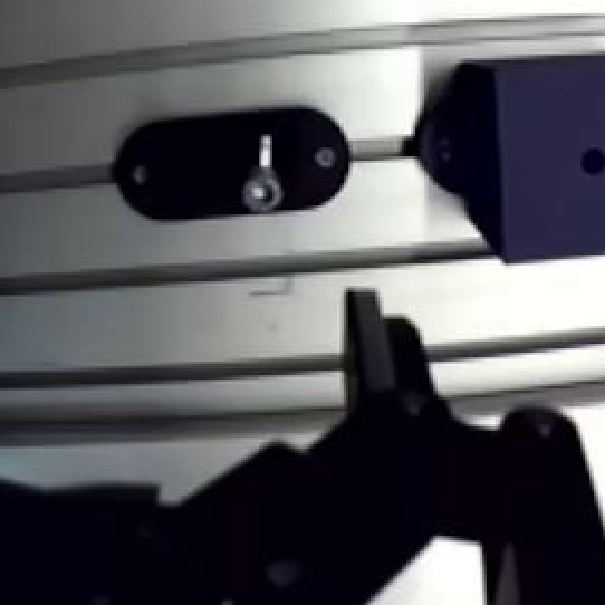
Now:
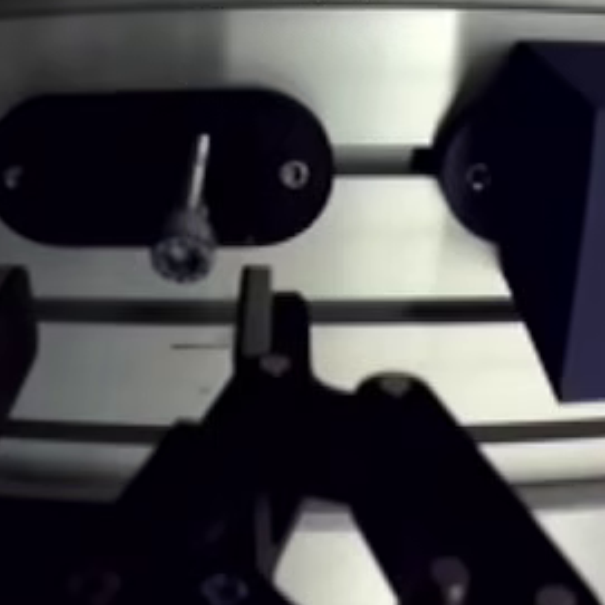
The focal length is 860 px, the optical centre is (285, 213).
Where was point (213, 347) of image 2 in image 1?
[277, 292]
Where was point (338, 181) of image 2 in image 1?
[353, 164]
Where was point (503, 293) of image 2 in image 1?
[473, 235]
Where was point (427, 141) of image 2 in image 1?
[409, 133]
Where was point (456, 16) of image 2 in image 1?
[420, 50]
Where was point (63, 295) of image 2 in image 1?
[174, 262]
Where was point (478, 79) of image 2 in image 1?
[438, 89]
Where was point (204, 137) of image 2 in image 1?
[266, 135]
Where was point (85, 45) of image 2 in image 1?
[184, 86]
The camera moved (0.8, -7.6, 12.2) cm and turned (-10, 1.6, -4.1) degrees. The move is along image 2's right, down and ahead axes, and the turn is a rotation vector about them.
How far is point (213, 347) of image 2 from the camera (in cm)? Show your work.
Same point in image 1: (277, 292)
Lens distortion: small
Corrected for the turn = (277, 292) rotated by (10, -1.6, 4.1) degrees = (253, 140)
Parallax in y = 140 - 347 = -207 px
Pixels from centre = 140 - 213 = -73 px
Depth = (focal length * move down - pixels from centre * move ahead) / parallax = (860 * (-7.6) - (-73) * 12.2) / (-207) = (-6536 - (-890.6)) / (-207) = -5645.4 / (-207) = 27.3 cm
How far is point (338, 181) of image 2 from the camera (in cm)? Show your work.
Same point in image 1: (353, 164)
Lens distortion: small
Corrected for the turn = (353, 164) rotated by (10, -1.6, 4.1) degrees = (339, 15)
Parallax in y = 15 - 181 = -166 px
Pixels from centre = 15 - 213 = -198 px
Depth = (focal length * move down - pixels from centre * move ahead) / parallax = (860 * (-7.6) - (-198) * 12.2) / (-166) = (-6536 - (-2415.6)) / (-166) = -4120.4 / (-166) = 24.8 cm
